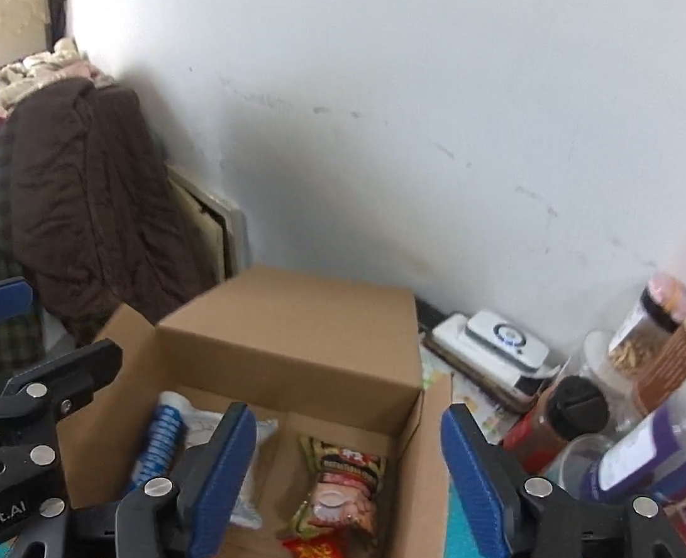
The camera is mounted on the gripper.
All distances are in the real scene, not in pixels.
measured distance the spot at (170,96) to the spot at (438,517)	100.8 centimeters
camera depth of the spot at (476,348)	39.5 centimeters
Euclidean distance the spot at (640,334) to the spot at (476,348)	17.8 centimeters
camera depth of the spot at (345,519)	23.4 centimeters
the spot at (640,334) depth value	26.8 centimeters
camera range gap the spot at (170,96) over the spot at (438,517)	65.1 centimeters
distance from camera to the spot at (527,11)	26.4 centimeters
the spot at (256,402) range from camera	34.7 centimeters
